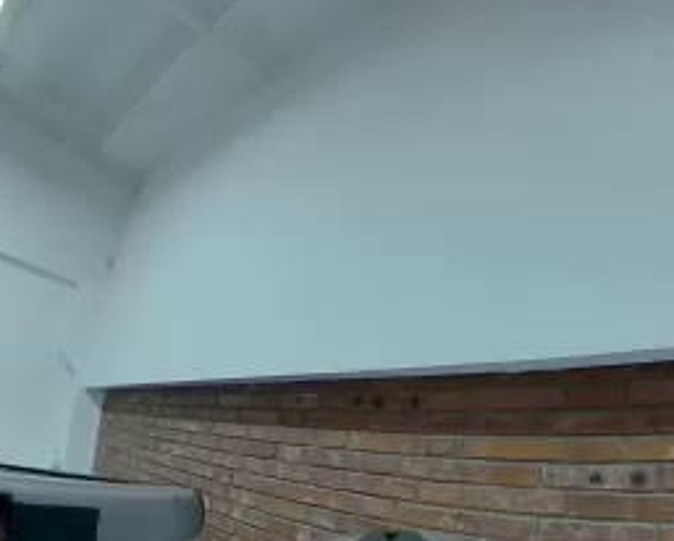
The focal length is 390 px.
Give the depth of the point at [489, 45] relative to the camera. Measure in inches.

About 46.7 inches.

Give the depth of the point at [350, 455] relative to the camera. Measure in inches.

About 40.7 inches.

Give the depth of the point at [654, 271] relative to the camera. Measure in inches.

About 23.4 inches.

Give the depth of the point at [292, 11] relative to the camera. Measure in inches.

About 81.4 inches.

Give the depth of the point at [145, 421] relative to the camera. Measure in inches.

About 78.4 inches.

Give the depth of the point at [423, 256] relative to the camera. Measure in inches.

About 38.6 inches.

